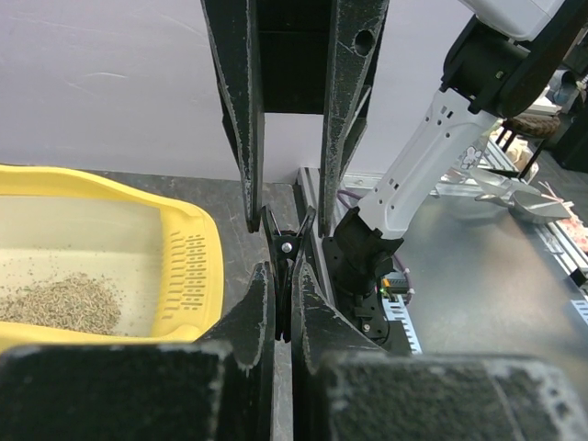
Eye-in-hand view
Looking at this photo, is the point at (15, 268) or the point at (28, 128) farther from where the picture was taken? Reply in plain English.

The point at (28, 128) is the more distant one.

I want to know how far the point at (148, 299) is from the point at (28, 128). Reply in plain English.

Close to 42.0 cm.

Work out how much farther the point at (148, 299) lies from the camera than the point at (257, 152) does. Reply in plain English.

About 39.2 cm.

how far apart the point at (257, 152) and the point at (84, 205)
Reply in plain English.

Just about 48.7 cm.

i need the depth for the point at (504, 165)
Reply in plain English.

Approximately 104.2 cm.

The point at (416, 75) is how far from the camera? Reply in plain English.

The depth is 75.2 cm.

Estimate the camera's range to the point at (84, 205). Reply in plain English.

The depth is 56.1 cm.

